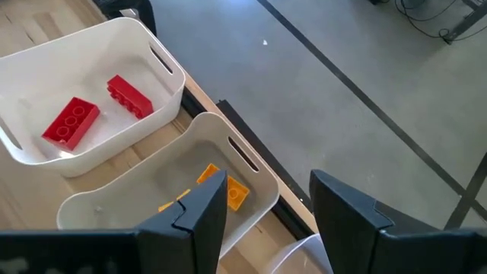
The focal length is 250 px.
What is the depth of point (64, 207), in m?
0.227
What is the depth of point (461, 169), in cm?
162.5
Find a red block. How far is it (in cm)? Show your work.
Position in the image: (65, 132)
Opposite edges: (60, 114), (84, 133)
Apparent span = √((84 - 60)² + (133 - 114)²) = 31 px
Real span ≈ 3.7 cm
Distance = focal length × real span / apparent span = 250 × 3.7 / 31 = 29.8 cm
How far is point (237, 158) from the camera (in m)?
0.331
